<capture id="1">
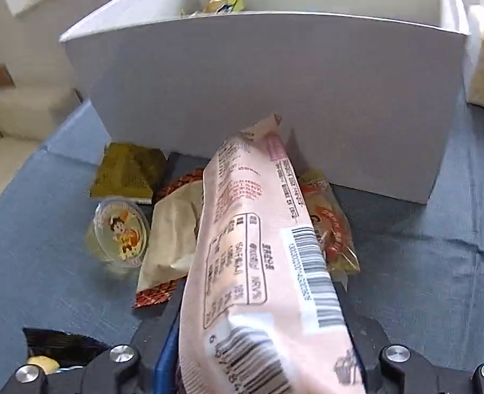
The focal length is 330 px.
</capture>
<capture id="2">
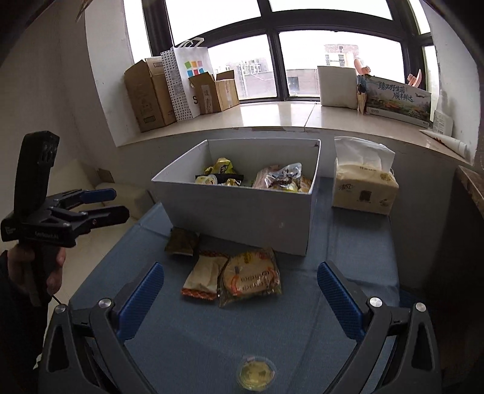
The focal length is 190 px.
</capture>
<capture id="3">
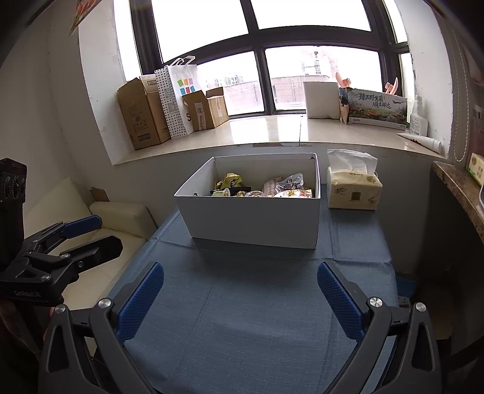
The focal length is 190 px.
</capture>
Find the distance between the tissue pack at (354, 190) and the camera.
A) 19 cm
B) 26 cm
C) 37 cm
C
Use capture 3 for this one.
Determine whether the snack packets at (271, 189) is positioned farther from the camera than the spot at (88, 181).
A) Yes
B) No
B
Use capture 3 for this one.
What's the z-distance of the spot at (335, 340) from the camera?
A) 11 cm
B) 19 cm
B
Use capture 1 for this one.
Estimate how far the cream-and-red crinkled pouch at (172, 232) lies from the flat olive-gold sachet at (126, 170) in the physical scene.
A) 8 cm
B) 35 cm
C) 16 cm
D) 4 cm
A
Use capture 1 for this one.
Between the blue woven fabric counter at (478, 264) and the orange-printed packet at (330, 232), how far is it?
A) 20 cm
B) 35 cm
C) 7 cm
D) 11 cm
D
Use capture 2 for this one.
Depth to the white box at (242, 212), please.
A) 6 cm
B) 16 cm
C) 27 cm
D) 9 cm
C
